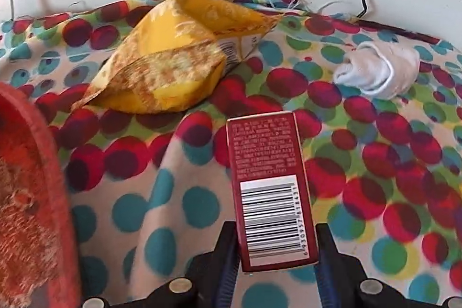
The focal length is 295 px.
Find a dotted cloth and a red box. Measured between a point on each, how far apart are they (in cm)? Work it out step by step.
Dotted cloth: at (376, 166), depth ≈ 19.0 cm
Red box: at (271, 192), depth ≈ 10.7 cm
Difference in the image plane ≈ 6.9 cm
Depth difference = 19.0 - 10.7 = 8.3 cm
Distance = sqrt(difference in the image plane^2 + depth difference^2) = sqrt(6.9^2 + 8.3^2) = 10.8 cm
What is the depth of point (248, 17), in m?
0.188
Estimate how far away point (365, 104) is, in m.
0.218
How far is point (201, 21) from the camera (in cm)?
17.7
